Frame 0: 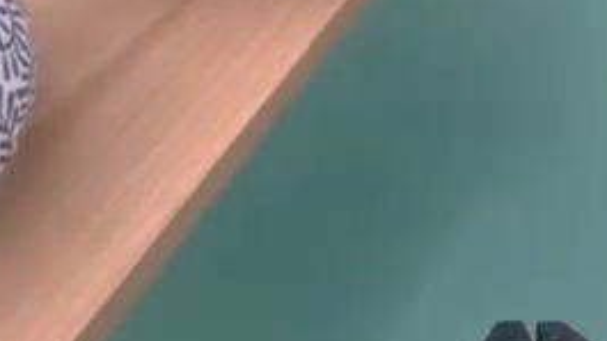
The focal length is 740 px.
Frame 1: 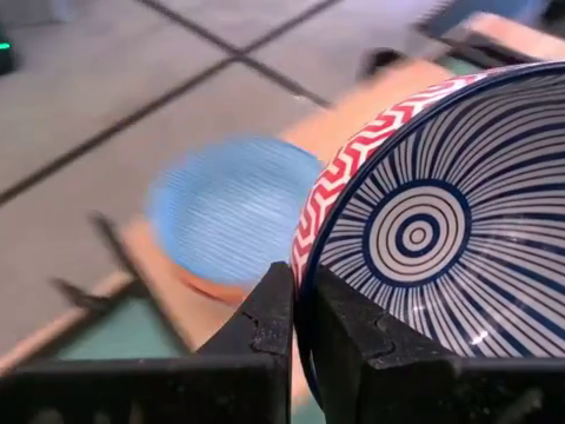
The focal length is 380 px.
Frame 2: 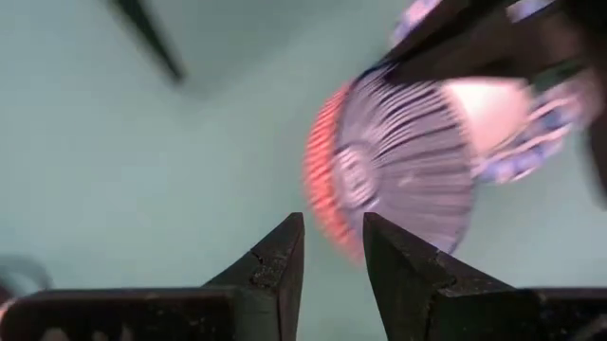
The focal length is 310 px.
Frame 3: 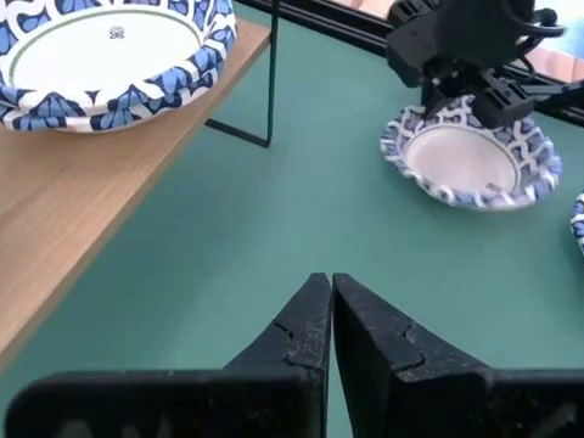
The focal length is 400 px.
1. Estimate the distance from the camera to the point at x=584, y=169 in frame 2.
14.7 in
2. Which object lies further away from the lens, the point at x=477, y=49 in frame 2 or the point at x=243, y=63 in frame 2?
The point at x=243, y=63 in frame 2
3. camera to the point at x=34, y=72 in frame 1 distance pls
84.6 in
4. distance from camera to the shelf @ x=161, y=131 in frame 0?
9.9 in
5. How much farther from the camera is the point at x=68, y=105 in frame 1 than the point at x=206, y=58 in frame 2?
66.2 in
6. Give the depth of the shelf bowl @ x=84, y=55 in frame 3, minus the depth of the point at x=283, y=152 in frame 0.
-5.6 in
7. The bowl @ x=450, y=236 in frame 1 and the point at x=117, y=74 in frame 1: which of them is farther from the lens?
The point at x=117, y=74 in frame 1
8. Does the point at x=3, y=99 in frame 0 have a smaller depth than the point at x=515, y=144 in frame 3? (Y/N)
Y
